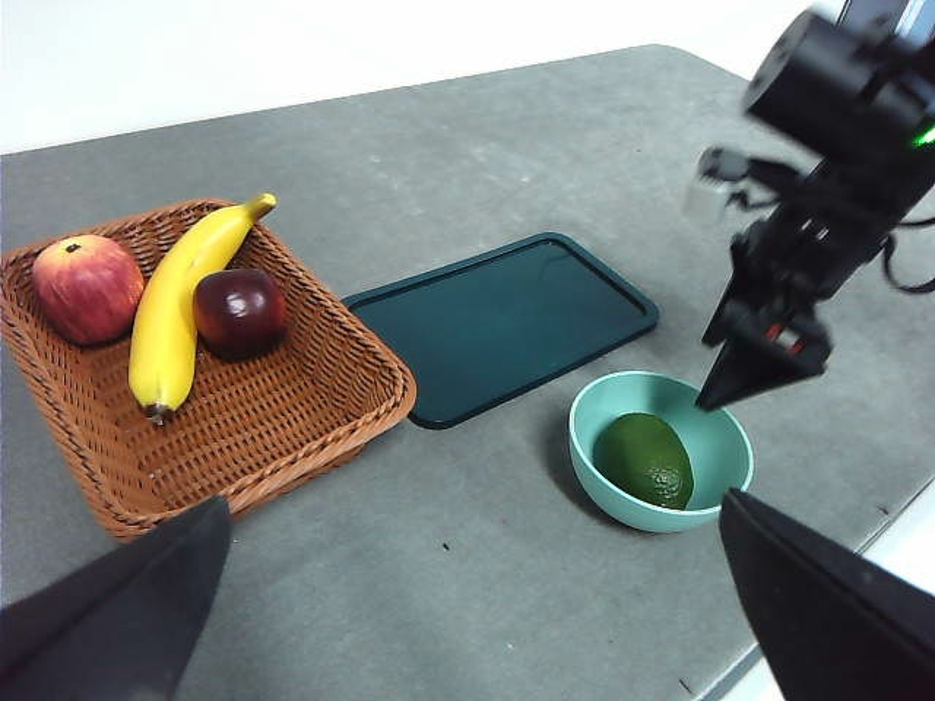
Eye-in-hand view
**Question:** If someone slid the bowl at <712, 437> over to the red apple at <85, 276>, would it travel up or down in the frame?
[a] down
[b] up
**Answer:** b

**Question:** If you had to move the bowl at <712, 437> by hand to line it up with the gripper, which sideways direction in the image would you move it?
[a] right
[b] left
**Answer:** b

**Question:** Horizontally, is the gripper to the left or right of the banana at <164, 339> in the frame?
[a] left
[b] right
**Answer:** b

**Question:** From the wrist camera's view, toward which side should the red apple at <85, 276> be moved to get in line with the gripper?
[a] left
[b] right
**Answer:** b

